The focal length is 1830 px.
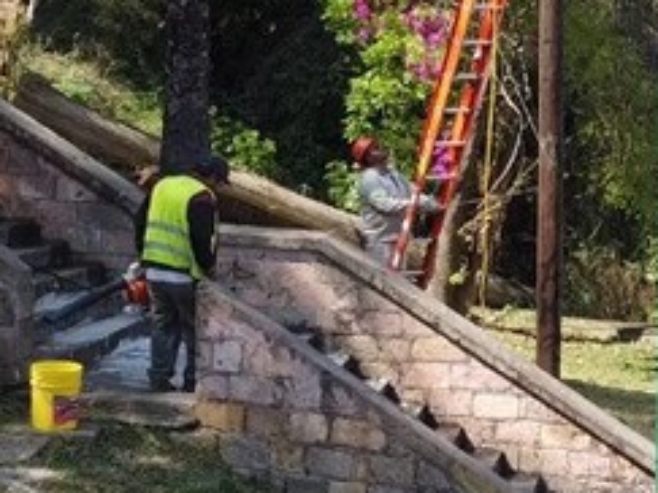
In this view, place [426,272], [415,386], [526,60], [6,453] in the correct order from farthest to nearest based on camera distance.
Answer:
1. [526,60]
2. [426,272]
3. [415,386]
4. [6,453]

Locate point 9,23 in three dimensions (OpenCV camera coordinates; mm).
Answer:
(-3373, -2367, 19532)

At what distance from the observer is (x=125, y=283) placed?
45.2 ft

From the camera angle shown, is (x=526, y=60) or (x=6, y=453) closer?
(x=6, y=453)

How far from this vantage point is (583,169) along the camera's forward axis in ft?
80.6

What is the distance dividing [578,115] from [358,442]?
1200 cm

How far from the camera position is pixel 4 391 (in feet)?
41.1

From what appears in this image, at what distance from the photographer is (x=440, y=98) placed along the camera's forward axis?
18.1 m

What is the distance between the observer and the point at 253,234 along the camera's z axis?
12.9 metres

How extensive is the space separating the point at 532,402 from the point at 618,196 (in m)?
10.1

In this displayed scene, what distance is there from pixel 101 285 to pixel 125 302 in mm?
233

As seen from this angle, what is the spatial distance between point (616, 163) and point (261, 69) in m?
5.61

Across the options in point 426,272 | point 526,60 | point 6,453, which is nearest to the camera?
point 6,453

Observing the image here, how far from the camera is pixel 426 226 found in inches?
823

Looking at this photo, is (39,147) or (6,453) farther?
(39,147)

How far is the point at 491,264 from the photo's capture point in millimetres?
24907

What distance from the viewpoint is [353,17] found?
23009mm

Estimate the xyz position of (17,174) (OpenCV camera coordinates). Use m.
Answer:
(-2.49, -0.58, 14.86)

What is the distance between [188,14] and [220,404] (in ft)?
14.4

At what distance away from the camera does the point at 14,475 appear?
10757 millimetres

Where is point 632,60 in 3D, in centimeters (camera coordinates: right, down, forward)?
(378, -231, 2256)

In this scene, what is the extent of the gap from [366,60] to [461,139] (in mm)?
4334

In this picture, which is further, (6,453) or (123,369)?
(123,369)
